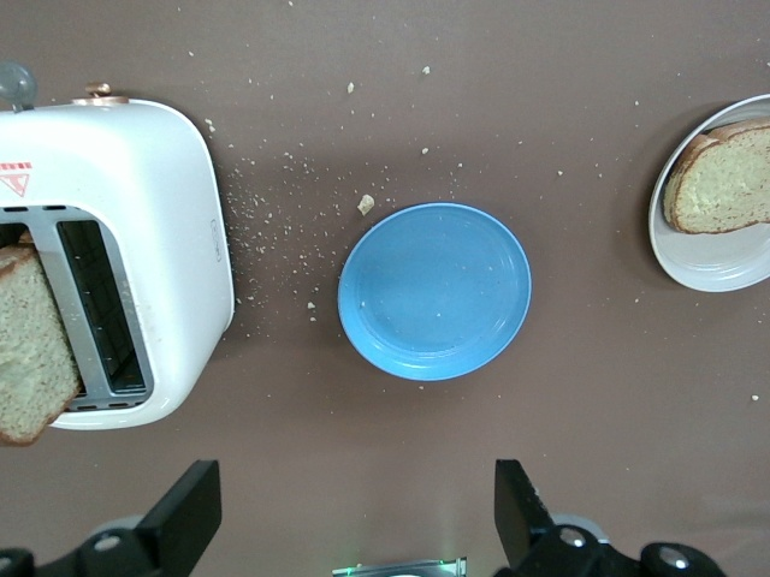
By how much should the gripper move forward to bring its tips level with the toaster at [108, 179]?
11.9 cm.
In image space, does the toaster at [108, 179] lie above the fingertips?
Yes.
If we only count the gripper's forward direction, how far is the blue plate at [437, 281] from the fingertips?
32.8 cm.
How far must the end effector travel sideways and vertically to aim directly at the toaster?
Left: 15.5 cm, up: 12.0 cm.
